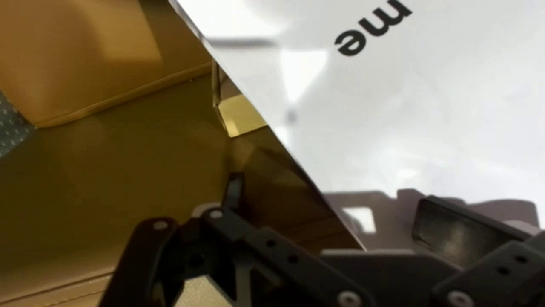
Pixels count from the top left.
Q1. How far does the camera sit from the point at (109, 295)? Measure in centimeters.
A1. 7.9 centimeters

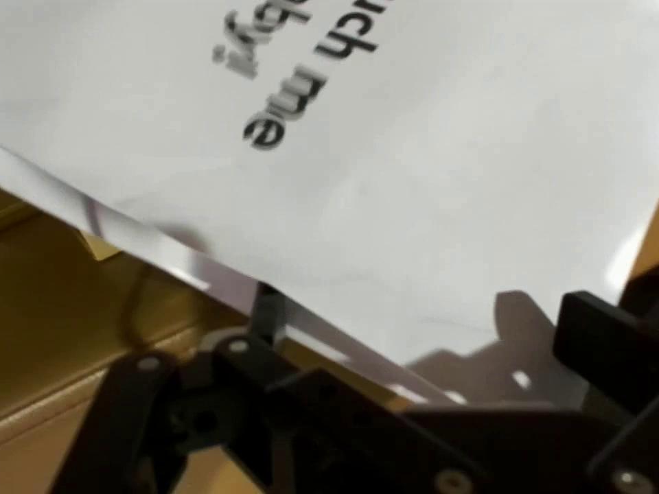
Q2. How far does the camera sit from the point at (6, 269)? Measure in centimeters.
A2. 29.0 centimeters

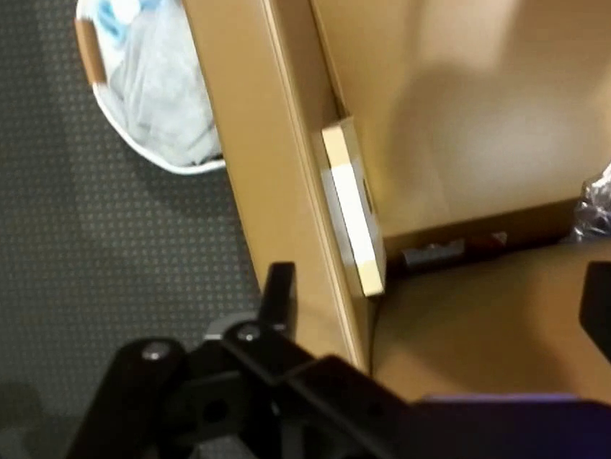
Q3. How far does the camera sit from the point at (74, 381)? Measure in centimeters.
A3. 153.7 centimeters

